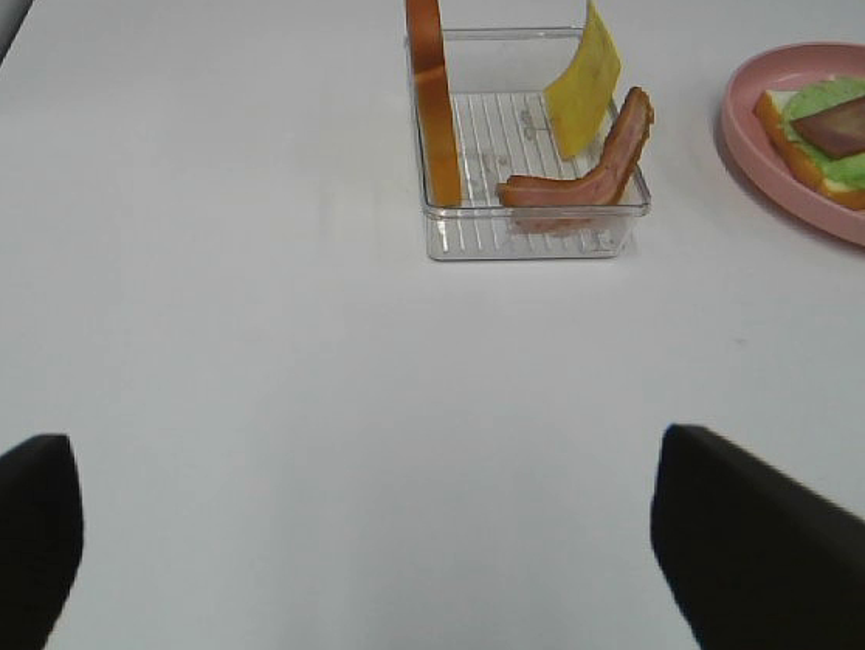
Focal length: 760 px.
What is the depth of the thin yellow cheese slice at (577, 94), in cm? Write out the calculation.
Physical size: about 8.7 cm
Opposite edges: (558, 147), (604, 23)
Size in the image = sqrt((604 - 558)^2 + (147 - 23)^2) = 132 px
Depth = focal length * physical size / size in the image = 760 * 8.7 / 132 = 50.1 cm
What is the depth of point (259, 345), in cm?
43.8
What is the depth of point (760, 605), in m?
0.094
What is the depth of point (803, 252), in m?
0.490
